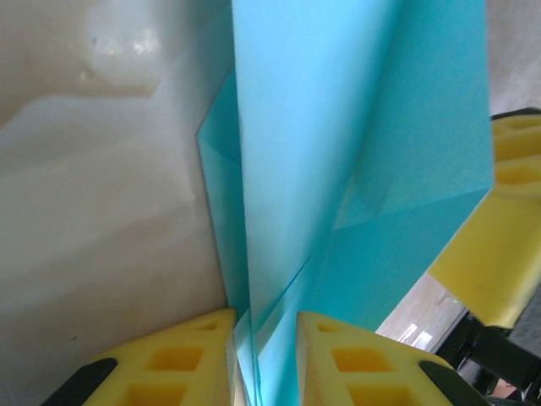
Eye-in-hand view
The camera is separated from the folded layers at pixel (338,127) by 9.3 cm.
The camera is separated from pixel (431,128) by 8.4 cm.
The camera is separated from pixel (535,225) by 6.7 cm.
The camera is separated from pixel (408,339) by 23.9 cm.
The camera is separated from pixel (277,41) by 6.9 cm.
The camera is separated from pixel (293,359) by 11.8 cm.
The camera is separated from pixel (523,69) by 19.5 cm.
